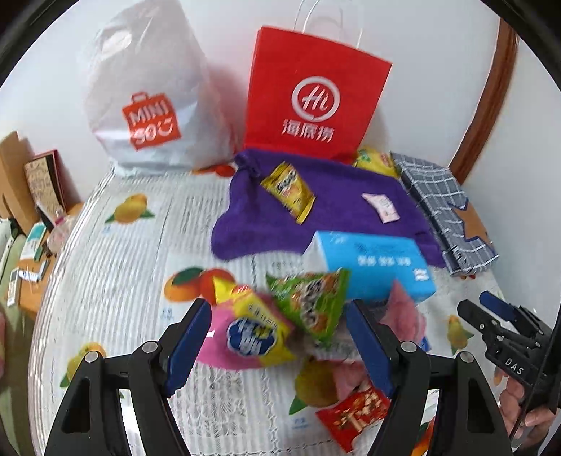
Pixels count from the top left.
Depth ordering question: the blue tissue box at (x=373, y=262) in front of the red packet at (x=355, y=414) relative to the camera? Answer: no
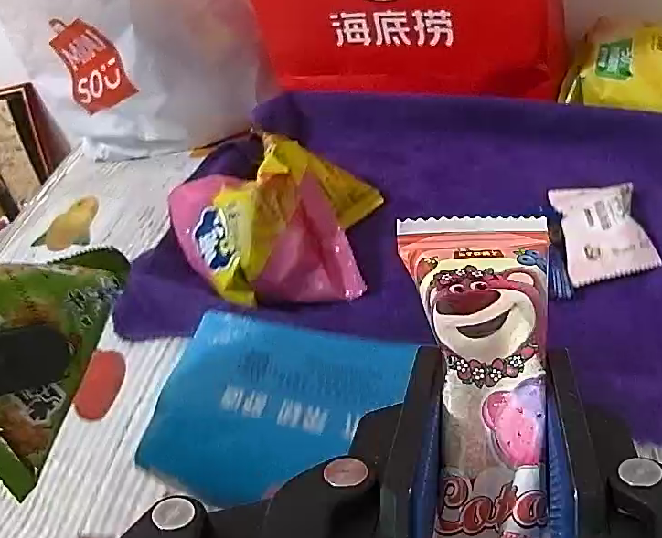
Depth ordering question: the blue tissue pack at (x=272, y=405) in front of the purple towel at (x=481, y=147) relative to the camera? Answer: yes
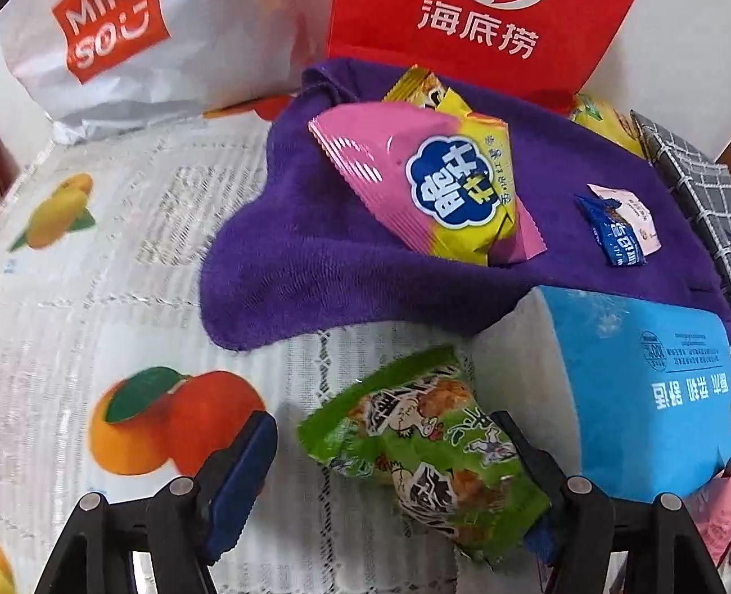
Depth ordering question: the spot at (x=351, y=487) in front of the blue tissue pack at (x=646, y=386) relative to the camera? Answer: no
